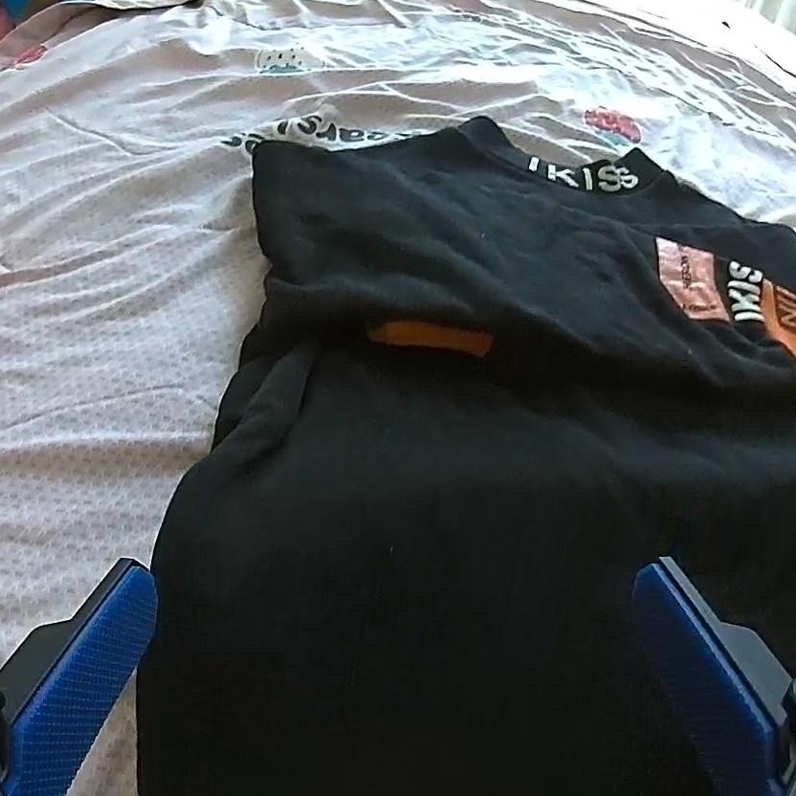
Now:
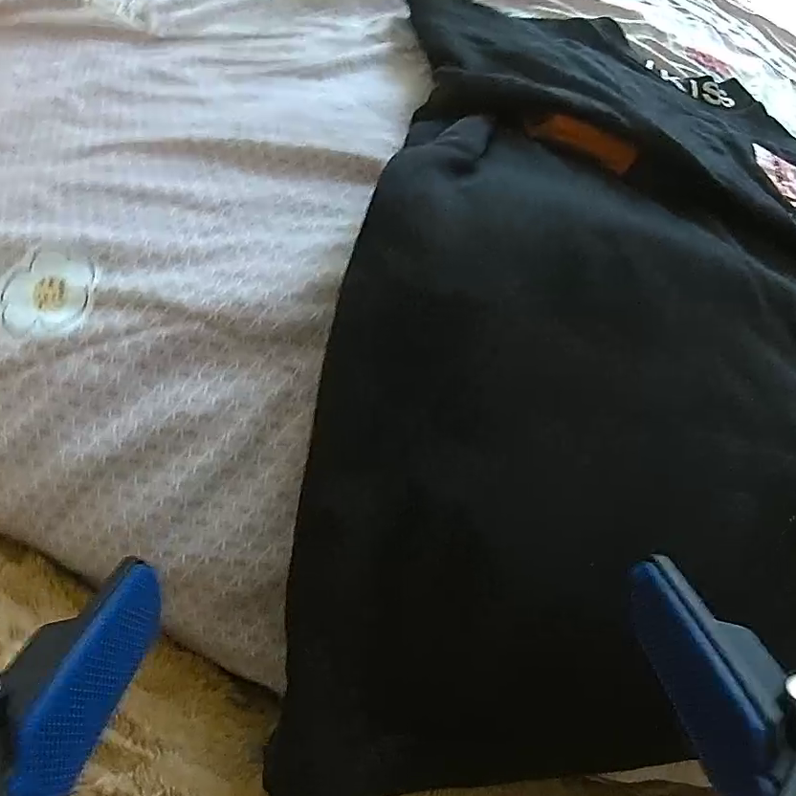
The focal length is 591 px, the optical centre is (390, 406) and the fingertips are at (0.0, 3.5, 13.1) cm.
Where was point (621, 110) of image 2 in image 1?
[467, 291]
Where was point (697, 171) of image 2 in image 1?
[564, 345]
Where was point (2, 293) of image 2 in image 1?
out of view
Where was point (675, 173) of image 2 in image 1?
[538, 354]
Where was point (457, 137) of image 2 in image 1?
[265, 412]
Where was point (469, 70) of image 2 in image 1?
[294, 282]
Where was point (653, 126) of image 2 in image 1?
[507, 301]
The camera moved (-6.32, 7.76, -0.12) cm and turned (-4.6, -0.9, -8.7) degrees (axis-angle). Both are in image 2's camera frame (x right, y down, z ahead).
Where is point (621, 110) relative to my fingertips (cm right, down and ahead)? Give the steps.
In image 1: (467, 291)
Lens distortion: too large to triangulate
Estimated depth ≈ 23.6 cm
Right of the camera ≈ 10.8 cm
Down from the camera ≈ -13.8 cm
Offset = (right, down, depth) - fingertips = (10.8, -13.8, 23.6) - (0.0, 3.5, 13.1) = (10.8, -17.3, 10.5) cm
Between the fingers? no
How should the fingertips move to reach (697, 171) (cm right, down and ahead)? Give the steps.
In image 1: (564, 345)
Lens distortion: too large to triangulate
Estimated depth ≈ 23.4 cm
Right of the camera ≈ 14.4 cm
Down from the camera ≈ -11.0 cm
Offset = (right, down, depth) - fingertips = (14.4, -11.0, 23.4) - (0.0, 3.5, 13.1) = (14.4, -14.5, 10.3) cm
Between the fingers? no
